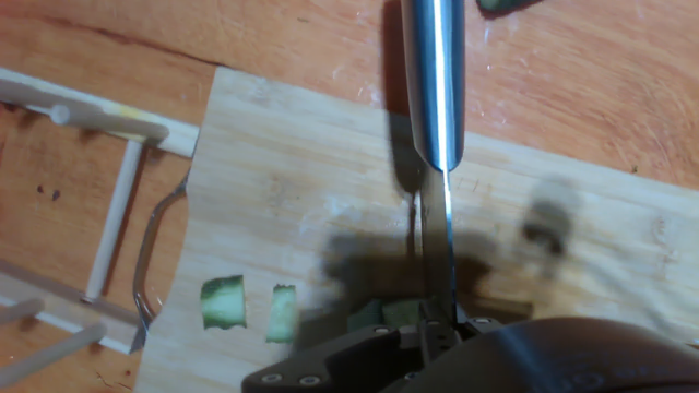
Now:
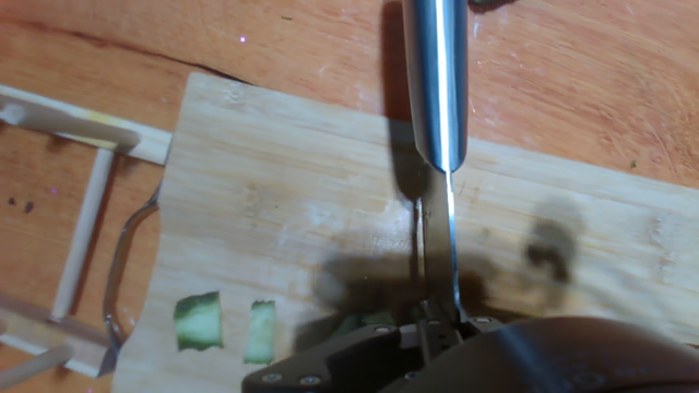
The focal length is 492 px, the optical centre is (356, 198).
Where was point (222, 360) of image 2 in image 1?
[245, 339]
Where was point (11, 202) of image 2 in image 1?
[39, 190]
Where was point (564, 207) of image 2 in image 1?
[569, 206]
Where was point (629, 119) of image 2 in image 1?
[633, 123]
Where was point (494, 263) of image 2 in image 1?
[503, 256]
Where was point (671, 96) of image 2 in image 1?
[673, 103]
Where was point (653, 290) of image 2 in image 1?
[649, 285]
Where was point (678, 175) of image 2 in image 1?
[677, 177]
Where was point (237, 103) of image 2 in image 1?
[263, 98]
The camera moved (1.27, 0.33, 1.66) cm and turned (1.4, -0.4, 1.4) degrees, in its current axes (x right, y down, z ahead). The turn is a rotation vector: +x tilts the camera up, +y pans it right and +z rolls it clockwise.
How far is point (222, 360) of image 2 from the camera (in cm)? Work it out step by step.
Match in image 1: (245, 339)
Lens distortion: small
With the camera's turn undone = (245, 339) rotated by (-1.4, 0.4, -1.4) degrees = (251, 355)
Shift in x = 251 - 222 = 29 px
Pixels from centre = 251 - 356 = -105 px
Depth = (focal length · move right - pixels from centre · move ahead) / shift = (492 · 1.27 - (-105) · 1.66) / 29 = (624.84 - (-174.3)) / 29 = 799.14 / 29 = 27.6 cm
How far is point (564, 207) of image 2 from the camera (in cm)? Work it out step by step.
Match in image 1: (569, 206)
Lens distortion: small
With the camera's turn undone = (569, 206) rotated by (-1.4, 0.4, -1.4) degrees = (573, 213)
Shift in x = 573 - 564 = 9 px, too small to triangulate
Depth by eye ≈ 27.3 cm
